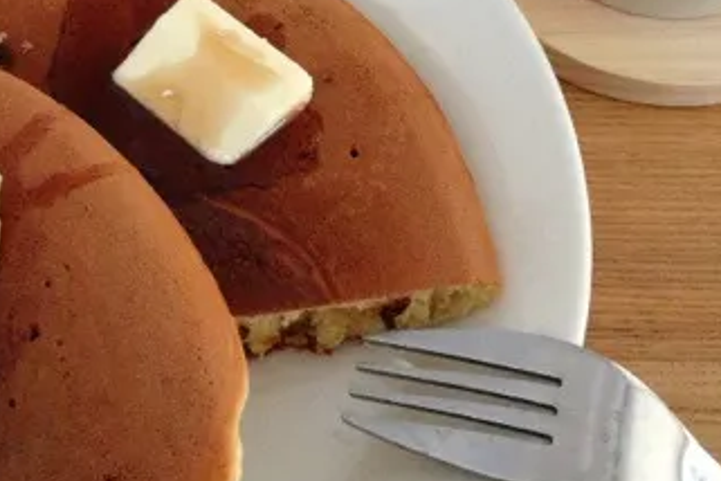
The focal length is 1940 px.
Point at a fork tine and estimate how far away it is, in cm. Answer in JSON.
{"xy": [459, 448], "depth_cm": 37.2}
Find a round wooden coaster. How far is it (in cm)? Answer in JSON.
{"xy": [632, 37], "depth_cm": 45.5}
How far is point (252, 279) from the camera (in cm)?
39.6
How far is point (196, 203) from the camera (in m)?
0.402
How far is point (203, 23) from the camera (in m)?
0.410
